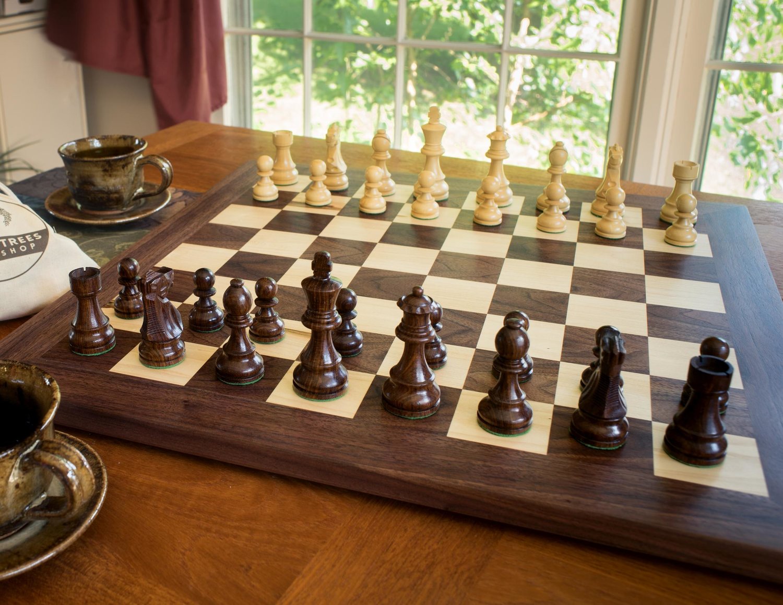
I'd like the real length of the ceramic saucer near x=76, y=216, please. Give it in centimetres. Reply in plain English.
Around 12.4 centimeters long.
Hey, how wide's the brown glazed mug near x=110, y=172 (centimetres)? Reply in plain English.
That'd be about 7.8 centimeters.
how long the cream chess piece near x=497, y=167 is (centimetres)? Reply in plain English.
It's about 8.3 centimeters long.
